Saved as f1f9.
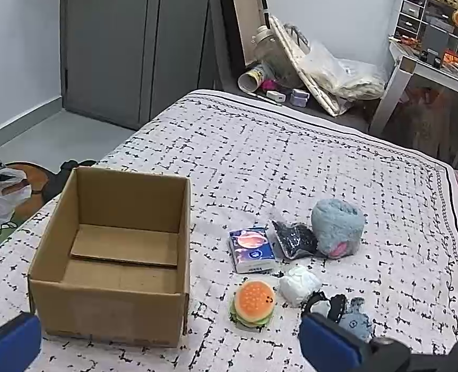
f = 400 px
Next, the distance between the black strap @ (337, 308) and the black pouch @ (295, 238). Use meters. 0.128
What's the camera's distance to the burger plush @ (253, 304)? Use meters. 0.451
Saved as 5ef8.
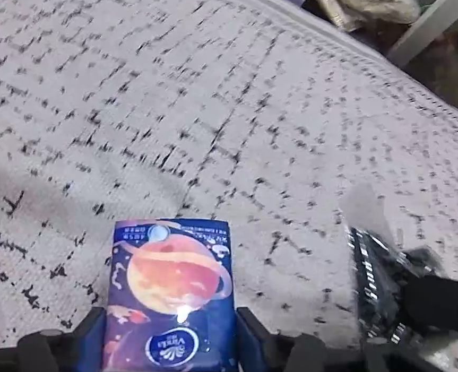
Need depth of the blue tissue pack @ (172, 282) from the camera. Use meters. 0.147
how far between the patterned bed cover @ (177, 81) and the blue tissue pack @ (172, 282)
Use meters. 0.211
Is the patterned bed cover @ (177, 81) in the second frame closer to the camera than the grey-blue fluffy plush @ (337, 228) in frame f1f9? yes
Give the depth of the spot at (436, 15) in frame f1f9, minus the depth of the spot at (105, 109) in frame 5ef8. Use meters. 0.782
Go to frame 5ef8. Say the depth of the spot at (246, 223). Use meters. 0.238
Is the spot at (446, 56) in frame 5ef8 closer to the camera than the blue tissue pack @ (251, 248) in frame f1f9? no
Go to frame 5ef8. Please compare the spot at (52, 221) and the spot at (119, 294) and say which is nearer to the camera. spot at (119, 294)
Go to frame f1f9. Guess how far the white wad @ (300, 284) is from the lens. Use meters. 0.478
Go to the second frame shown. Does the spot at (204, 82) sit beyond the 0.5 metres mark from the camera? no
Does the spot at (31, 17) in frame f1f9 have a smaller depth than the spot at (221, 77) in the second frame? no
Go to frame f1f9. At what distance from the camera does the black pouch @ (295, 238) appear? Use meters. 0.544
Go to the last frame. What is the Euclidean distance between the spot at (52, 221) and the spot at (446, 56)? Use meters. 0.969
